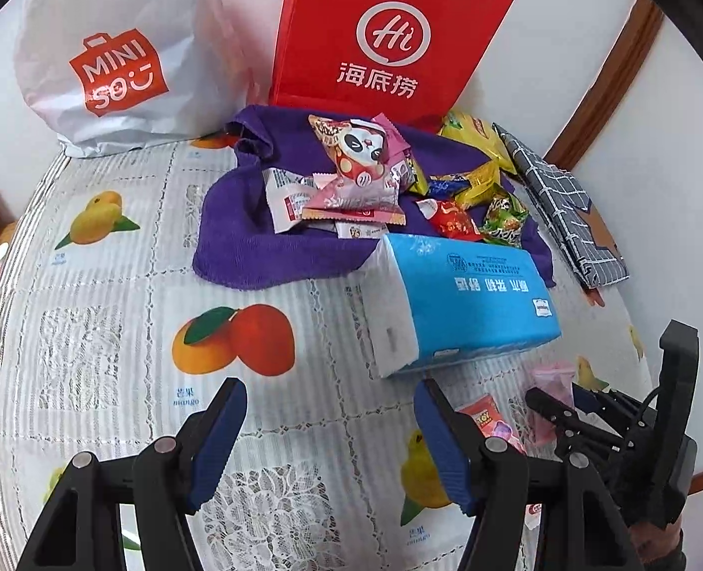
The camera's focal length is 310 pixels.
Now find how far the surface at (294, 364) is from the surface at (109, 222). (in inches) 8.2 inches.
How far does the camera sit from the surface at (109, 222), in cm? 20.5 centimetres.
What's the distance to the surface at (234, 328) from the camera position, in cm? 19.6 centimetres.
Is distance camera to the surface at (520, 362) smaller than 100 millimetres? No.
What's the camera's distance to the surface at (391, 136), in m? 0.262 metres.
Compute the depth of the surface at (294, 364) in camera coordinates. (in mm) 196 millimetres.
